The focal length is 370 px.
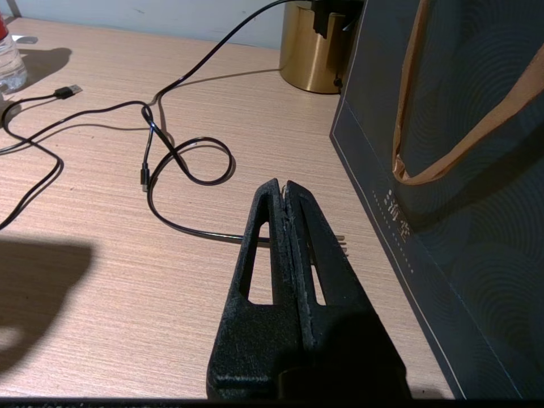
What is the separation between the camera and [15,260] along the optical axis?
1.005ft

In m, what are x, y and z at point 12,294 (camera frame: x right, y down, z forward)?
(-0.213, 0.075, 0.285)

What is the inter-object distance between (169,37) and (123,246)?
429 mm

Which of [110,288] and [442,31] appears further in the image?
[110,288]

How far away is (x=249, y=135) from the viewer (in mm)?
453

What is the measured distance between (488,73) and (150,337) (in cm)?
28.7

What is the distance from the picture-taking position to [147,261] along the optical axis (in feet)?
1.050

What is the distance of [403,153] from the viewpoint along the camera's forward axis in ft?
0.992

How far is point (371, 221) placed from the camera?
0.385 meters

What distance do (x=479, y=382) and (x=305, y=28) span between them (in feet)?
1.436

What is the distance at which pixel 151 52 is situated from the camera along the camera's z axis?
0.567 metres

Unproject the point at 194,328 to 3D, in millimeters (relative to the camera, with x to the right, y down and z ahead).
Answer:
(-62, 98, 284)

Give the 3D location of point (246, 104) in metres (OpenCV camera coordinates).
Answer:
(-0.036, -0.134, 0.494)

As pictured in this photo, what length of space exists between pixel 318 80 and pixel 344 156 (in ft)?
0.493

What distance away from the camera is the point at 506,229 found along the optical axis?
0.719 ft

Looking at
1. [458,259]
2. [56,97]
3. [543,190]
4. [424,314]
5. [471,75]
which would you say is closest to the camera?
[543,190]

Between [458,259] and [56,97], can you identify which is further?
[56,97]

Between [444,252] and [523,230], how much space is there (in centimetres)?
7.6

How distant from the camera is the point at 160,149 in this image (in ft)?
1.379

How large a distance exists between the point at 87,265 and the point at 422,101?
303 mm

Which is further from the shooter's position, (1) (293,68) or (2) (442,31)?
(1) (293,68)

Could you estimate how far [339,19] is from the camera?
461mm

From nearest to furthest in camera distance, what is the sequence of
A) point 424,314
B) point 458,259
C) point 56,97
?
1. point 458,259
2. point 424,314
3. point 56,97
